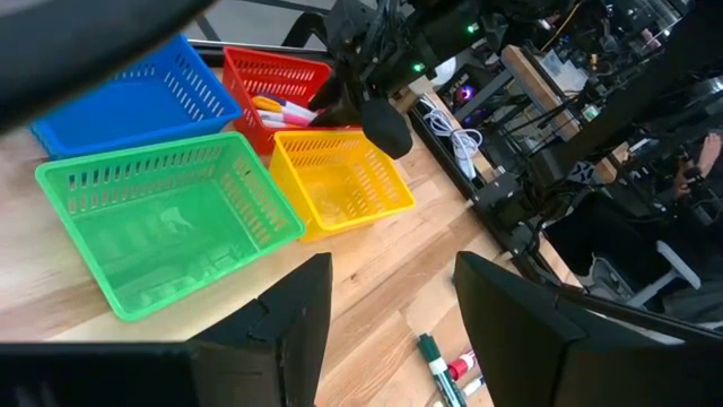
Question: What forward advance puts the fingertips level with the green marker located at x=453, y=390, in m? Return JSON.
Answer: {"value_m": 0.193}

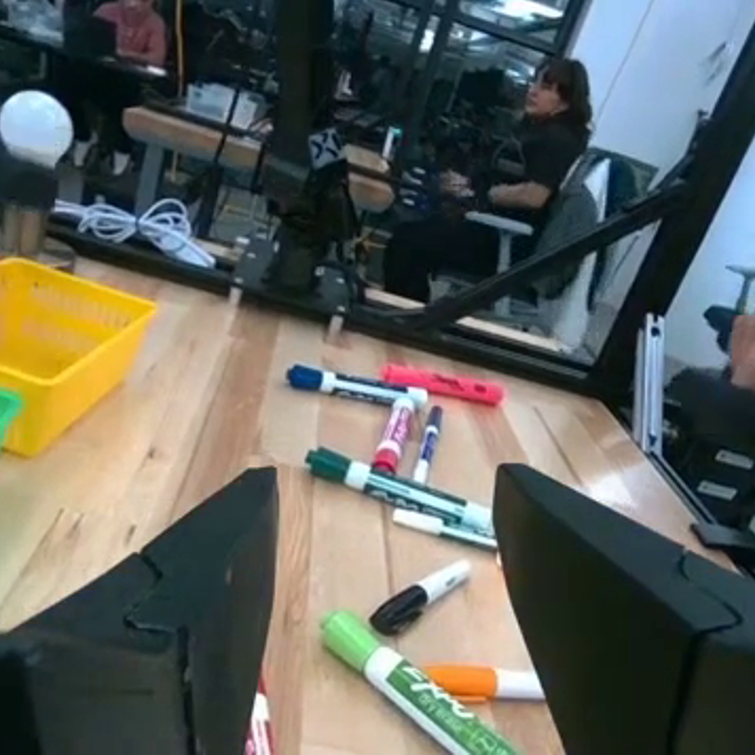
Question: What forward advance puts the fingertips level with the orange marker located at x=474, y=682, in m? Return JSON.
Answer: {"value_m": 0.149}

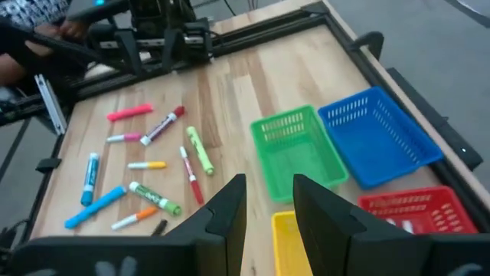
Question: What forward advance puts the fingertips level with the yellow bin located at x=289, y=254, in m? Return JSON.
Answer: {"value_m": 0.180}

